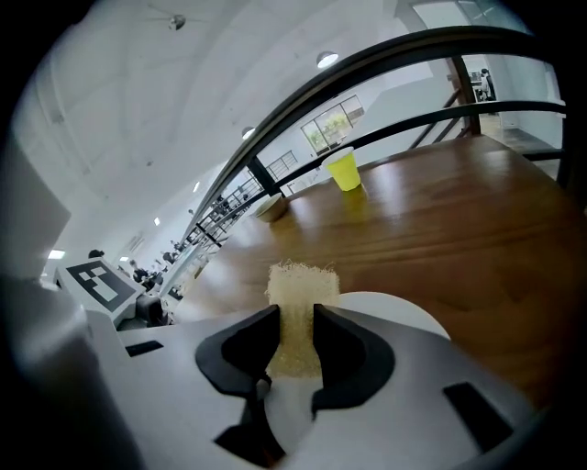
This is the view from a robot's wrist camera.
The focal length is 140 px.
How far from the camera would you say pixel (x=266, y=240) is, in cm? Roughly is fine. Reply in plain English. 35 cm or so.
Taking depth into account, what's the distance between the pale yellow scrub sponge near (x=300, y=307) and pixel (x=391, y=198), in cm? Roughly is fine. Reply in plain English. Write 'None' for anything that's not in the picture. About 21 cm, straight-line.
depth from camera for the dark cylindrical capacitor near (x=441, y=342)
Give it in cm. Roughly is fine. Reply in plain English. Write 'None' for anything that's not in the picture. None
